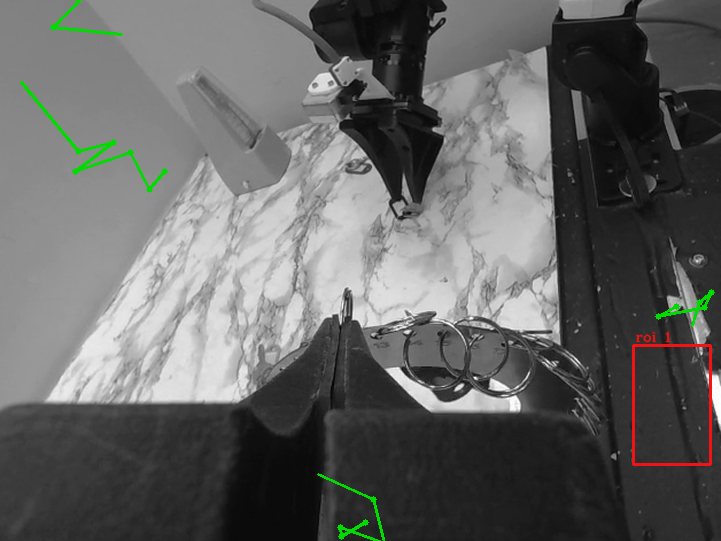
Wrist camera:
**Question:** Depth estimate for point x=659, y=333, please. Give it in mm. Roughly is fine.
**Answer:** 334

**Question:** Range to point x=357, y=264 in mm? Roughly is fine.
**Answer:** 535

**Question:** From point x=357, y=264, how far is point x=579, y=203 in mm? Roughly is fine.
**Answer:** 247

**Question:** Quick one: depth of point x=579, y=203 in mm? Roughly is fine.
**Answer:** 451

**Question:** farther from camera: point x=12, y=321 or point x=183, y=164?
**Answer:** point x=183, y=164

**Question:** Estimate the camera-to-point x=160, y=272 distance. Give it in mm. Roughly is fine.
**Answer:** 745

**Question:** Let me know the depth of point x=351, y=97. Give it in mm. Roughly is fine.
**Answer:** 413

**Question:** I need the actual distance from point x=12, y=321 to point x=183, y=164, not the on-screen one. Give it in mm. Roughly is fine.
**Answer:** 457

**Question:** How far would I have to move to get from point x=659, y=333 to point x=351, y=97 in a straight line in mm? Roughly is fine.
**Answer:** 322

